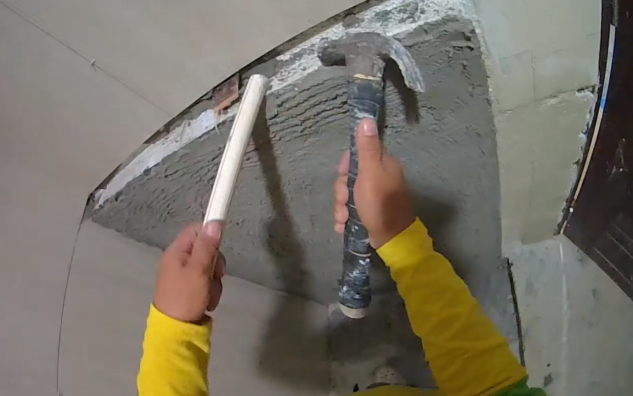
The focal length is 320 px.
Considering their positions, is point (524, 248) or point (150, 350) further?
point (524, 248)

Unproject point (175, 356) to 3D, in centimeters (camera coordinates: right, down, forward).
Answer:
(-14.5, 15.9, 26.9)

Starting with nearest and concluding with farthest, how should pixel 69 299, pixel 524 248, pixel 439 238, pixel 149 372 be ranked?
1. pixel 149 372
2. pixel 69 299
3. pixel 439 238
4. pixel 524 248

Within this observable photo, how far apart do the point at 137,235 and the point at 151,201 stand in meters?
0.208

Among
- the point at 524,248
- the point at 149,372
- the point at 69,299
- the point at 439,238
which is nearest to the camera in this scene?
the point at 149,372

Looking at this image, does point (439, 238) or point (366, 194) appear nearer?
point (366, 194)

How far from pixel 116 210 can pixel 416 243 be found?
65.9 cm

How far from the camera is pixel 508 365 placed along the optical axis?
0.266m

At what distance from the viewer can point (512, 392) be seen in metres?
0.239

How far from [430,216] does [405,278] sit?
1.451ft

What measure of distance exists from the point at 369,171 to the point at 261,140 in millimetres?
212

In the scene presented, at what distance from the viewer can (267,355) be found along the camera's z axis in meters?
1.116

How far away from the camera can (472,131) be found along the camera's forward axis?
0.442 m

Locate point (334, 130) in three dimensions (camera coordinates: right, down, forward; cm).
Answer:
(2.6, -9.6, 44.4)

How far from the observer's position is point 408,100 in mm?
397

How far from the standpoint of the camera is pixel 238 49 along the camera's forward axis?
379 millimetres

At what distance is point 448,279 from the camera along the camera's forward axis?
290 millimetres

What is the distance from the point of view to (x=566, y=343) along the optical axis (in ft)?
2.873

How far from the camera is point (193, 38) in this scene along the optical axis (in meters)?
0.363

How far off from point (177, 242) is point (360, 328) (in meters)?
1.273

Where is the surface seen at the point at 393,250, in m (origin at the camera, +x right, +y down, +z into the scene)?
(0.077, 0.051, 0.306)

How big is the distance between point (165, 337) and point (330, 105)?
335 millimetres

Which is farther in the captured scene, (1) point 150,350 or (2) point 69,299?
(2) point 69,299
